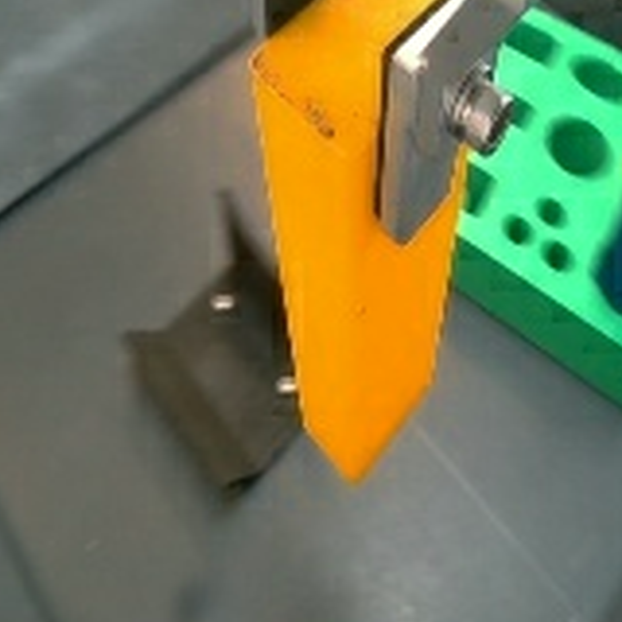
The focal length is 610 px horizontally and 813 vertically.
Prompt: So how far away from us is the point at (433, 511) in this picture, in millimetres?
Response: 424 millimetres

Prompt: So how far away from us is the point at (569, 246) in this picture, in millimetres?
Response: 451 millimetres

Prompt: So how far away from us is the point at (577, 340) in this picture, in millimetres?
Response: 442 millimetres

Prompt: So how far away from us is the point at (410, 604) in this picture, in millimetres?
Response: 401 millimetres

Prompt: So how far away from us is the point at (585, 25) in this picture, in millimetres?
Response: 617 millimetres

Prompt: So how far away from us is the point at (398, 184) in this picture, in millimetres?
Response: 135 millimetres

